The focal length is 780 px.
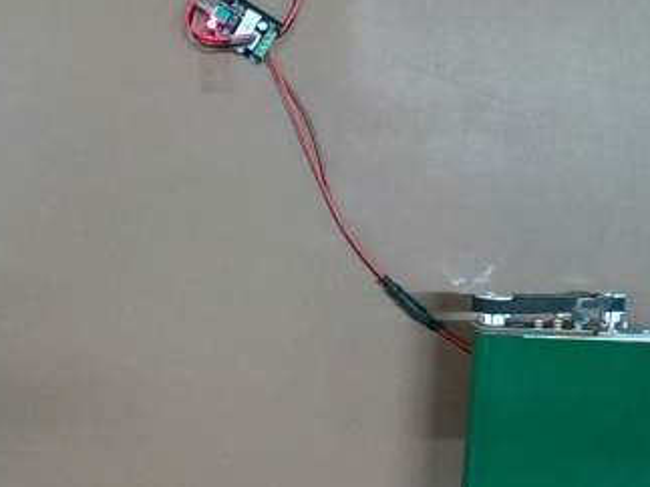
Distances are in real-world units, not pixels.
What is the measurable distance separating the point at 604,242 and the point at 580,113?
102 millimetres

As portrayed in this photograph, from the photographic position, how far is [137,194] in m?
0.581

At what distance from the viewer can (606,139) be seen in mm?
637

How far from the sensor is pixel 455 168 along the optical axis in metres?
0.620

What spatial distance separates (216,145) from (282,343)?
0.161 metres

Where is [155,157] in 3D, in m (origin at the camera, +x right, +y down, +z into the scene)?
(-0.128, -0.065, 0.580)

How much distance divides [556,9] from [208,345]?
0.368 m

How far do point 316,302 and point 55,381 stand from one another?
0.698ft

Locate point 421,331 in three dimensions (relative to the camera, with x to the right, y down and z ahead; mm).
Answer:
(73, 69, 628)

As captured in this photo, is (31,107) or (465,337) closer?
(31,107)

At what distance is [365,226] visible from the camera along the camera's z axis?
61.2 cm

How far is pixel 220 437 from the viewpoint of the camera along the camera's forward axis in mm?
609

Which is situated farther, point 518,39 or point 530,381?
point 518,39

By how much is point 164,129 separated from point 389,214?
0.184 meters

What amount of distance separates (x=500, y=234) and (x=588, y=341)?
105 millimetres

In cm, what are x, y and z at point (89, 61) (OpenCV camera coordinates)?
(-17.6, -13.6, 56.5)

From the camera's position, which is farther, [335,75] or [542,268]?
[542,268]

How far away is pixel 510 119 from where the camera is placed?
0.623 m

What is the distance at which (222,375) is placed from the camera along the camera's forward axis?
1.983 feet

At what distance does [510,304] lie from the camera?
1.864ft

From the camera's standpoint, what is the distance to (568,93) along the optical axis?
62.9 centimetres
